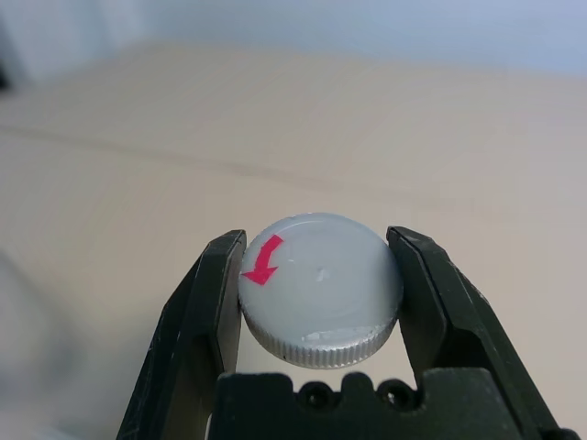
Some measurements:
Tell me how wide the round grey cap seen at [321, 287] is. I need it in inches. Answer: 1.8 in.
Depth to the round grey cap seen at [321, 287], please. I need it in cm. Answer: 10.1 cm.
